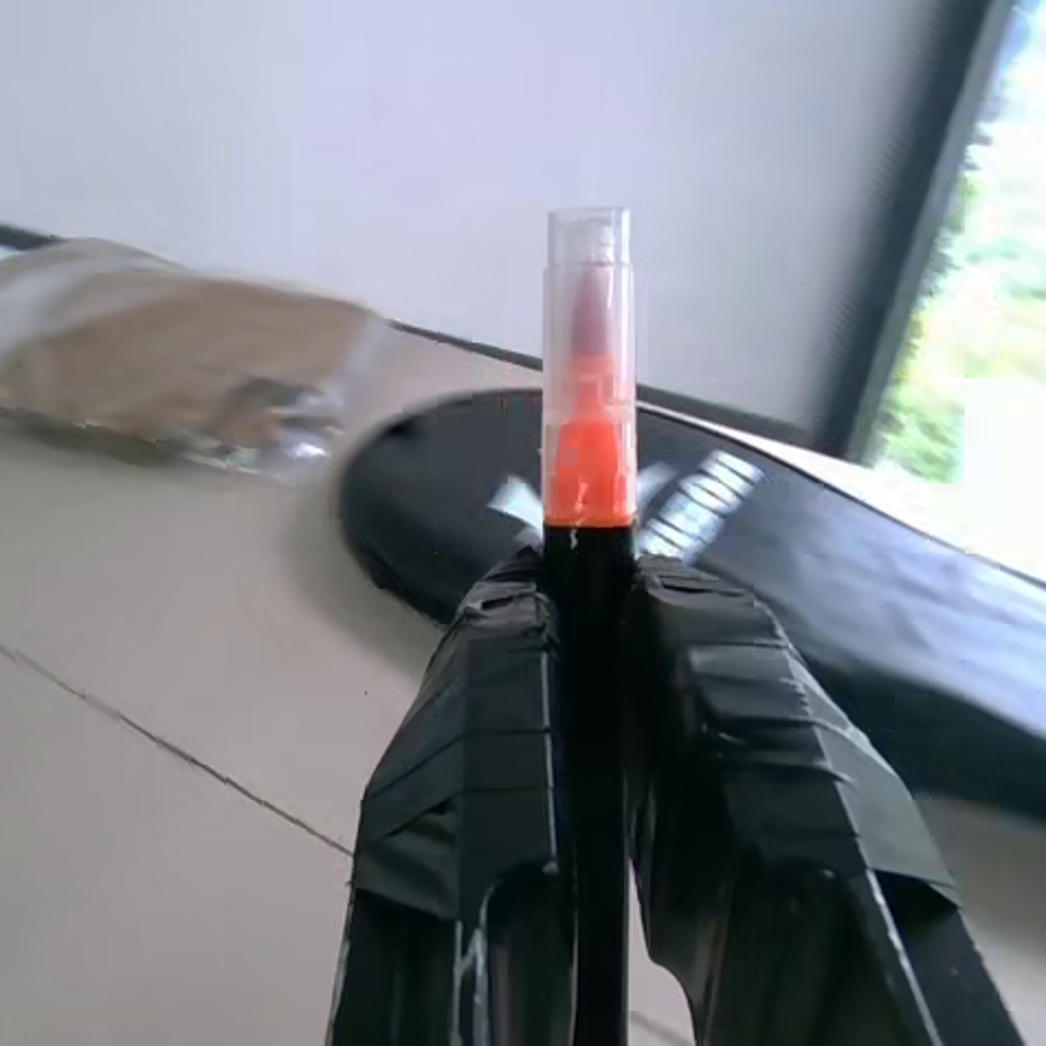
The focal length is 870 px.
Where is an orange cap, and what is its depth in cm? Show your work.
Location: (590, 412)
Edge pixels: (588, 209), (588, 528)
Size in pixels = 528 - 209 = 319 px
True size ≈ 3.6 cm
Depth = focal length * true size / size in pixels = 870 * 3.6 / 319 = 9.8 cm
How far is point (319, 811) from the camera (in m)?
0.27
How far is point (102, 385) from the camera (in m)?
0.43
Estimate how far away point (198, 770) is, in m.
0.28
